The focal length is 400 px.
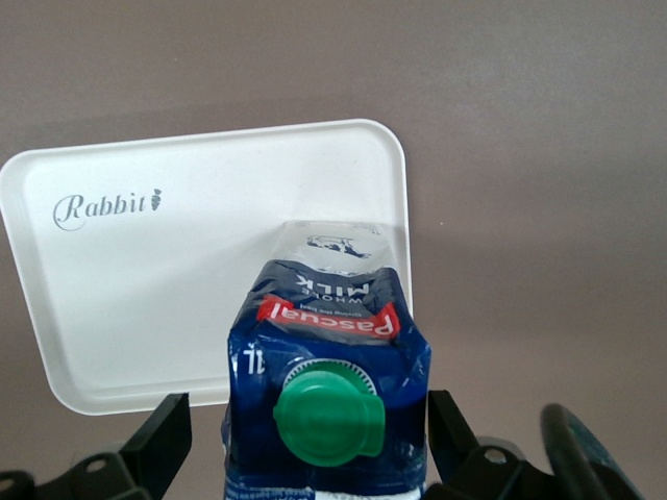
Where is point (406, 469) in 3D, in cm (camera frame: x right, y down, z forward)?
(2.4, 7.3, 13.4)

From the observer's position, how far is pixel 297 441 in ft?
0.420

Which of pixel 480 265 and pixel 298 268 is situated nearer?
pixel 298 268

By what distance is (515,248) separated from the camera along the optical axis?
1.091 feet

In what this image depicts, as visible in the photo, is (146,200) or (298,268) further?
(146,200)

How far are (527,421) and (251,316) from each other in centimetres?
32.9

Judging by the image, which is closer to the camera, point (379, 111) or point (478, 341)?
point (379, 111)

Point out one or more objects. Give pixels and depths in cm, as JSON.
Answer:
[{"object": "tray", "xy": [157, 293], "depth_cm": 33.0}, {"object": "milk", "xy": [328, 355], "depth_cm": 13.7}]

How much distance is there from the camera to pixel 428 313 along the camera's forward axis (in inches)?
13.50

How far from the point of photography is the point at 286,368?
137 millimetres

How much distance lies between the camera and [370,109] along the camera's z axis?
30.6cm

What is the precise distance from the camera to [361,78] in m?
0.301

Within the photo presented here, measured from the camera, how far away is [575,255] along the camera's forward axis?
33.5 cm

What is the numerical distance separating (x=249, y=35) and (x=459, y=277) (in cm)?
24.8

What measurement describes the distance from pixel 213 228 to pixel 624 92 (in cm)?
33.6

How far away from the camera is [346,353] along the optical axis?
137mm

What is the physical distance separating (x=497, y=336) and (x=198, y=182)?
0.919 feet

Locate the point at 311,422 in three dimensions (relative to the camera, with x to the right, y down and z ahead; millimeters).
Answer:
(-8, 54, 127)
